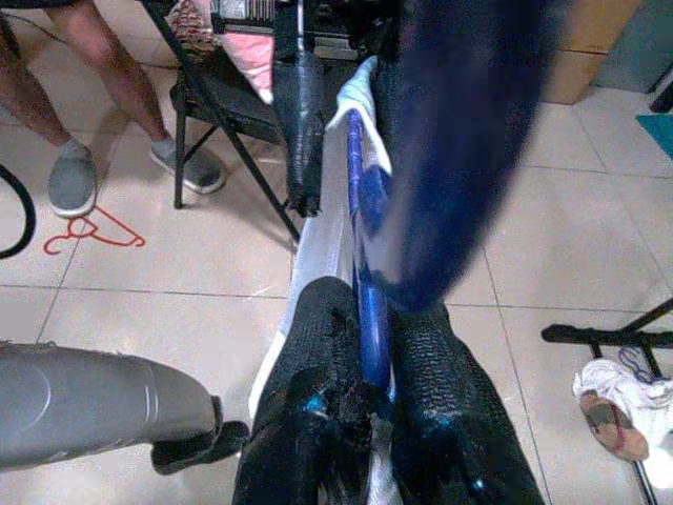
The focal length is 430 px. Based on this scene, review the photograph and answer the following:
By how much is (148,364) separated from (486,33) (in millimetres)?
470

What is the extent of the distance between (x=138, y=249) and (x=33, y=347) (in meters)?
0.83

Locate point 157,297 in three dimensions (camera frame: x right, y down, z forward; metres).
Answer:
(-0.441, 0.117, 1.026)

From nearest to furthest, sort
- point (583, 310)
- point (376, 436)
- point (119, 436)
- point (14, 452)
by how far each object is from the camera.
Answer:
point (376, 436) < point (14, 452) < point (119, 436) < point (583, 310)

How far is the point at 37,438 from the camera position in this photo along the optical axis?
29.6cm

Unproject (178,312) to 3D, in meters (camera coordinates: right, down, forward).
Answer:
(-0.382, 0.153, 1.008)

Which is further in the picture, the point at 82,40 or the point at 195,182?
the point at 195,182

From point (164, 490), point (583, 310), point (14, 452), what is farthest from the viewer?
point (583, 310)

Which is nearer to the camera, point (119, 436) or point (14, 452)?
point (14, 452)

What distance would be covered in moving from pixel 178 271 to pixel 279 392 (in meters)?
1.08

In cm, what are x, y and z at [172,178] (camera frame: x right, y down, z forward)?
(-48.9, -20.9, 124.7)

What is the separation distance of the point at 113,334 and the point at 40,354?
717mm

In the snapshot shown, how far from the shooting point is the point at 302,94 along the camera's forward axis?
0.429ft

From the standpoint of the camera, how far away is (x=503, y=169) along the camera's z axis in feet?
0.22

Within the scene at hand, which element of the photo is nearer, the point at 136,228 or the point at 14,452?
the point at 14,452

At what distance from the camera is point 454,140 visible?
6.6 cm

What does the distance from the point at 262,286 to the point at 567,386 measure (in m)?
0.76

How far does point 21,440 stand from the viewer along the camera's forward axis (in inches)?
11.23

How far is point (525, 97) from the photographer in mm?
65

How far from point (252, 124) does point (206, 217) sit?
414mm

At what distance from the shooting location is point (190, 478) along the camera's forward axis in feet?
2.68

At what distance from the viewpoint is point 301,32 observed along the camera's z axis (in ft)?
0.46

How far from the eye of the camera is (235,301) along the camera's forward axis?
41.26 inches
